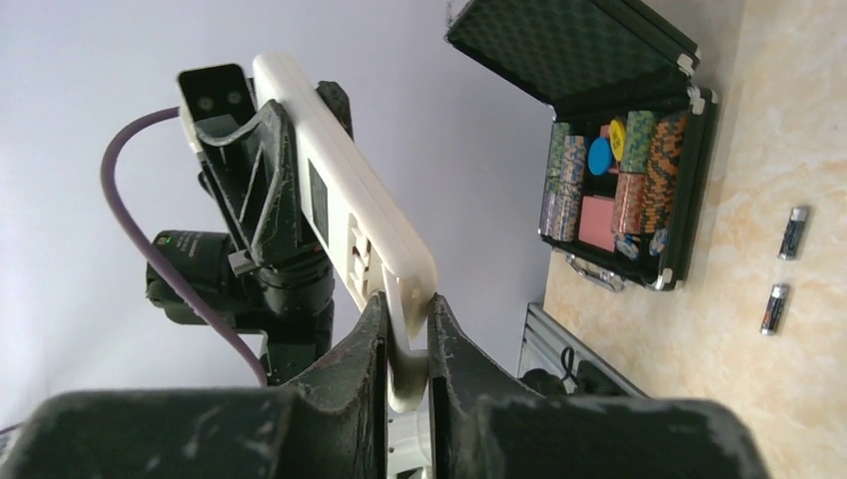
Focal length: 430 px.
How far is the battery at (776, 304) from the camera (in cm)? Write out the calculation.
Real span ≈ 4.3 cm
Endpoints: (767, 334), (782, 285)
Span in the image = √((782 − 767)² + (334 − 285)²) = 51 px
Depth = focal length × real span ÷ span in the image = 430 × 4.3 ÷ 51 = 36.3 cm
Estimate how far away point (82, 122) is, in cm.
65.0
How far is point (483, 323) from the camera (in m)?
0.824
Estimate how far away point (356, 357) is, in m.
0.089
